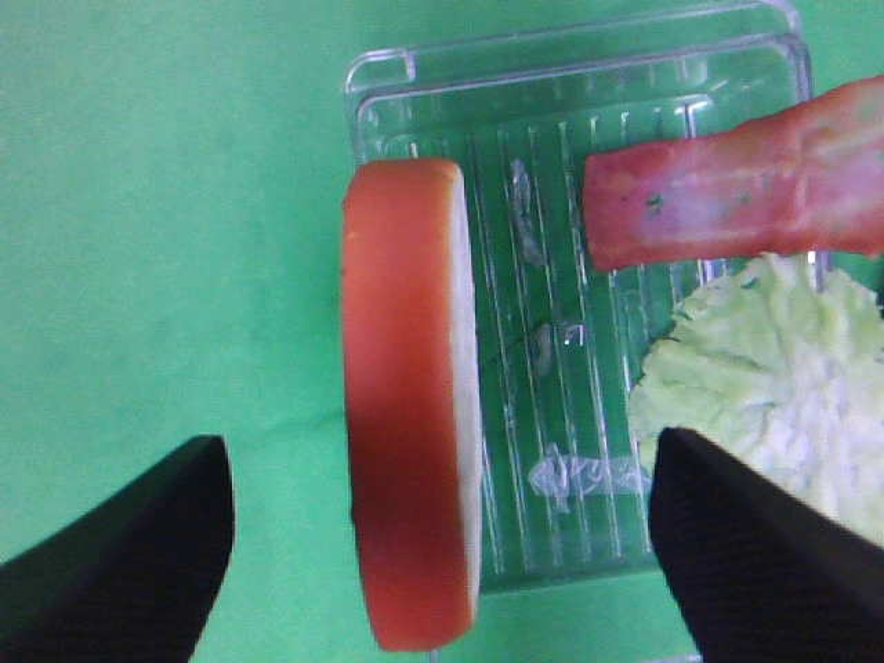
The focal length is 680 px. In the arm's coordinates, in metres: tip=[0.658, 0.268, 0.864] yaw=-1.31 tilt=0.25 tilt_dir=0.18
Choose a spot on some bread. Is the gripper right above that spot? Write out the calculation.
Bread: at (409, 401)
Where the gripper would land: (438, 480)
Offset right in the image ≈ -0.006 m
Offset up in the image ≈ 0.016 m
Image right, in the arm's axes = (cos(yaw), sin(yaw)) = (cos(-1.31), sin(-1.31)) = (0.258, -0.966)
Image up, in the arm's axes = (-sin(yaw), cos(yaw)) = (0.966, 0.258)
Move = offset right · image right + offset up · image up = -0.006 · (0.258, -0.966) + 0.016 · (0.966, 0.258) = (0.014, 0.010) m
Target = tip + move = (0.658, 0.268) + (0.014, 0.010) = (0.672, 0.278) m
Length of the move = √(0.014² + 0.010²) = 0.017 m
Lined up (within 0.02 m)? 0.017 < 0.02, so yes
